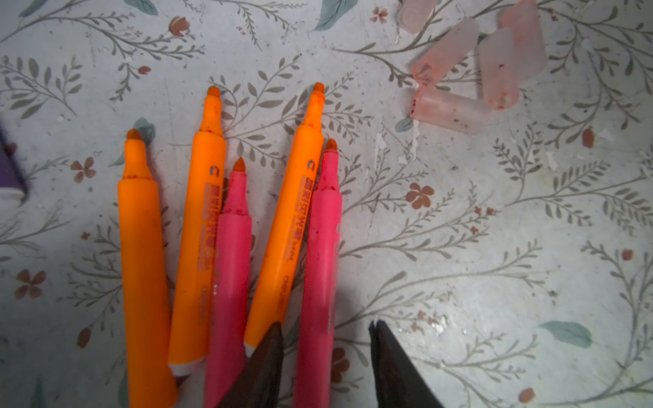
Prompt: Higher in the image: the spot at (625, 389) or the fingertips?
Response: The fingertips.

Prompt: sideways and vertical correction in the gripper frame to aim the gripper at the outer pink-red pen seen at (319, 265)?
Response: Left 3 mm, up 24 mm.

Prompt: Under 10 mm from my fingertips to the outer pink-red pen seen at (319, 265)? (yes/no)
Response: No.

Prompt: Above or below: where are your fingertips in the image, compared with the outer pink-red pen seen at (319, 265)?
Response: Below.

